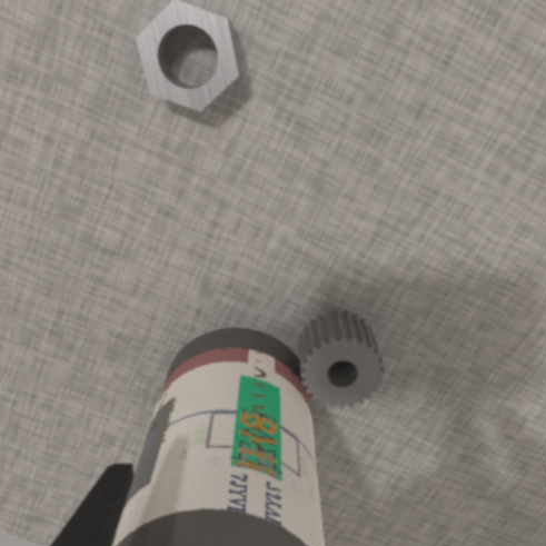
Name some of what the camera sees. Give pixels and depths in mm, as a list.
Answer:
- bottle (225, 475): 133 mm
- nut (159, 66): 158 mm
- gear (334, 346): 182 mm

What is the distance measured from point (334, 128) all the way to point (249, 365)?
0.260 ft

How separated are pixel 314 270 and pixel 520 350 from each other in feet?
0.271

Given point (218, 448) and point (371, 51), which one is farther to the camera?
point (371, 51)

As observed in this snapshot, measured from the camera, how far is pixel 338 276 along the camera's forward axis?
0.641 feet

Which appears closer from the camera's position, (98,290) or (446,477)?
(98,290)

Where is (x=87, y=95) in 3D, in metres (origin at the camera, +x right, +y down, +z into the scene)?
(-0.057, -0.054, 0.173)

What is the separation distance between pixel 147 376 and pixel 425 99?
0.136 meters

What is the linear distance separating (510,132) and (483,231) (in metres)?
0.033

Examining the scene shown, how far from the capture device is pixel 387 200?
0.185m

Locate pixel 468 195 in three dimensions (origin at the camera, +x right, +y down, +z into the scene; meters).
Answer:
(0.064, -0.025, 0.184)

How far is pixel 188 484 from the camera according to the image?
131 mm

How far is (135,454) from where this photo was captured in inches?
8.81

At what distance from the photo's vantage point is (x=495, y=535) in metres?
0.239

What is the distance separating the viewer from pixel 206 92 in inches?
6.30

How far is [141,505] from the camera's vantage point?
13.2 cm

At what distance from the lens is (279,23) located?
0.166m
